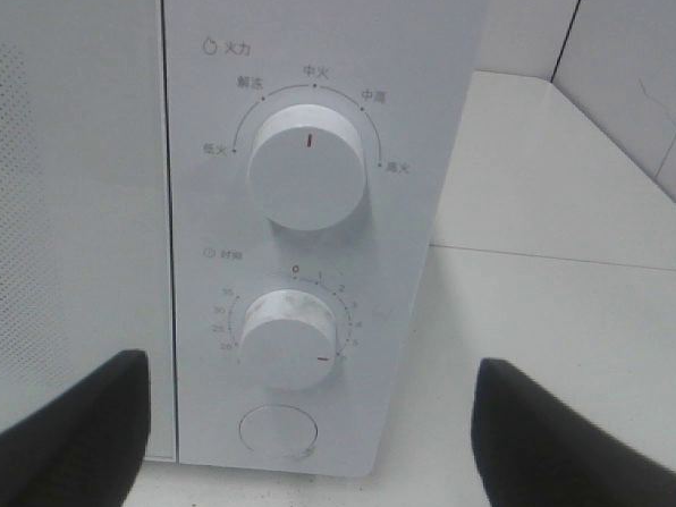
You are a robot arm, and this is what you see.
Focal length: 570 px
In the photo, compared with the round button, is the timer dial down or up?
up
Which sideways direction is toward the round button for the gripper, left or right?
left
Is it true that advancing the gripper 20 cm would make its fingertips overshoot the timer dial?
yes
